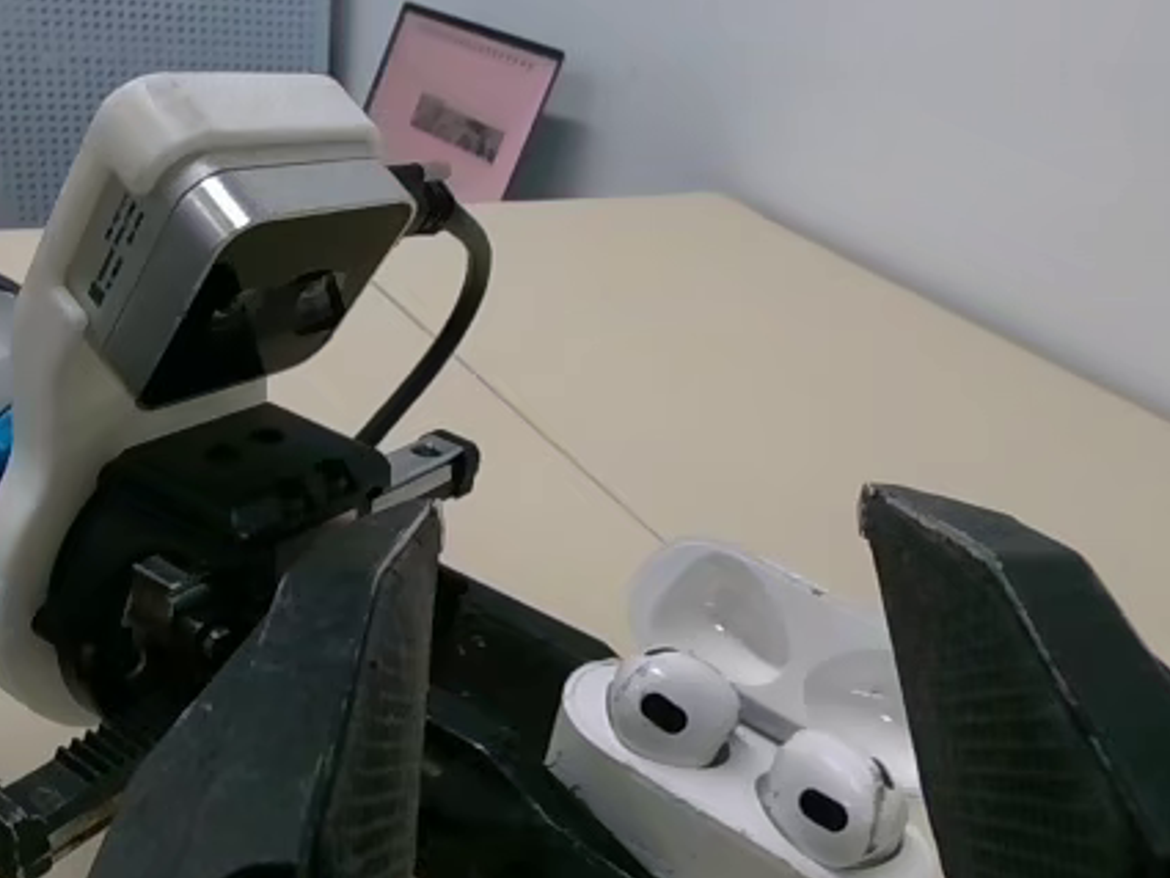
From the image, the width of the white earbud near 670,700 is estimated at 0.6 inches.
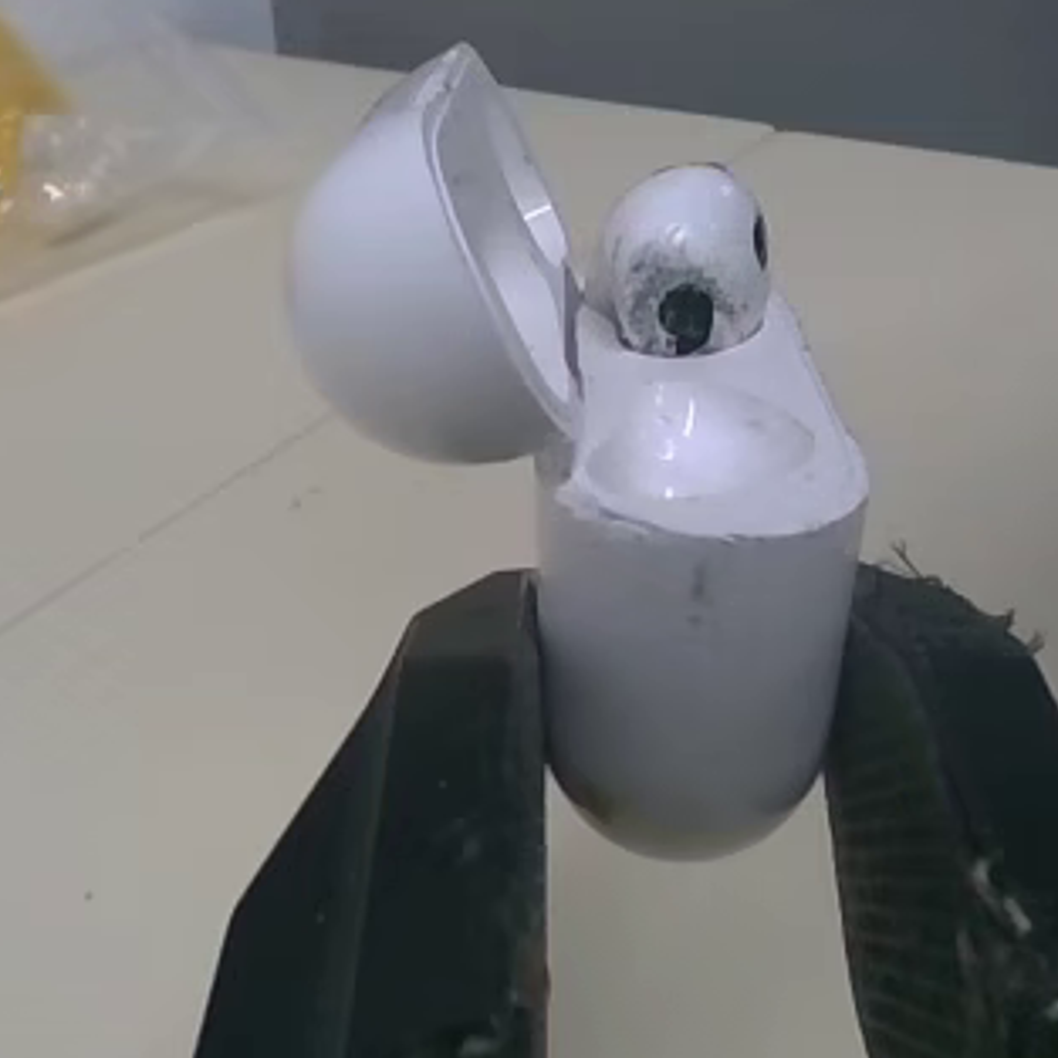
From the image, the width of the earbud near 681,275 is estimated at 0.4 inches.
